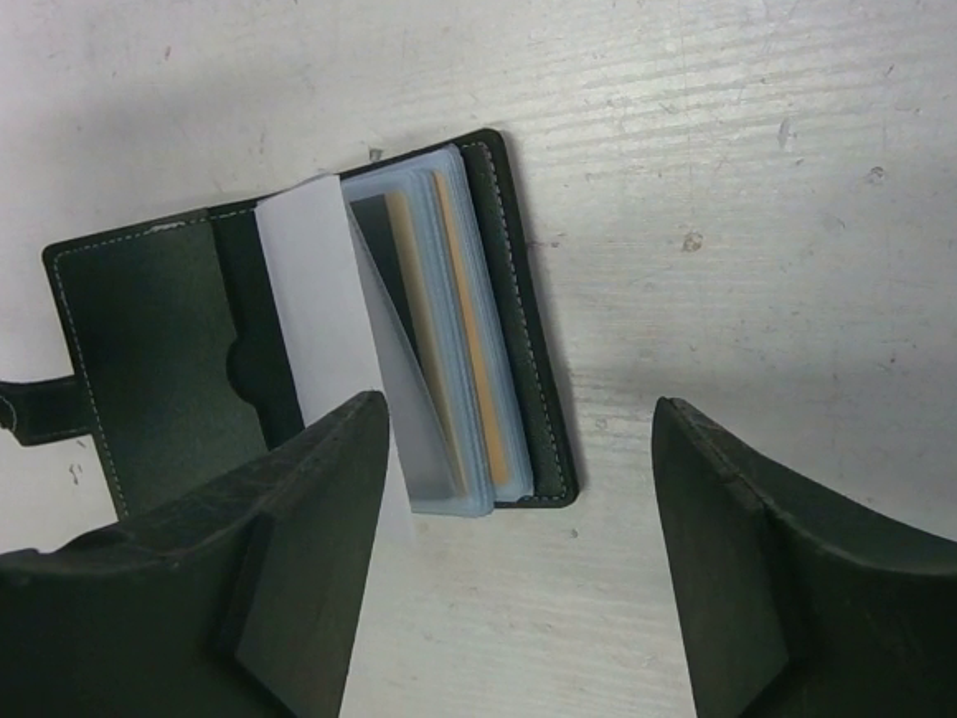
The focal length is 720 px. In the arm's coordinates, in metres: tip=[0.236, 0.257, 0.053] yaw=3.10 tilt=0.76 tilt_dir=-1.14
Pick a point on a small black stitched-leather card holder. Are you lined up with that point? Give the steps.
Small black stitched-leather card holder: at (175, 392)
Going straight down, the gripper lands at: (591, 355)
Gap right in the image ≈ -0.130 m
Gap up in the image ≈ -0.020 m
Image right, in the arm's axes = (cos(yaw), sin(yaw)) = (cos(3.10), sin(3.10)) = (-0.999, 0.042)
Image up, in the arm's axes = (-sin(yaw), cos(yaw)) = (-0.042, -0.999)
Move = gap right × image right + gap up × image up = -0.130 × (-0.999, 0.042) + (-0.020) × (-0.042, -0.999) = (0.131, 0.015) m
Target = tip + move = (0.236, 0.257) + (0.131, 0.015) = (0.367, 0.272) m
Distance to move = √(0.131² + 0.015²) = 0.132 m
Lined up (within 0.02 m)? 0.132 ≥ 0.02, so no
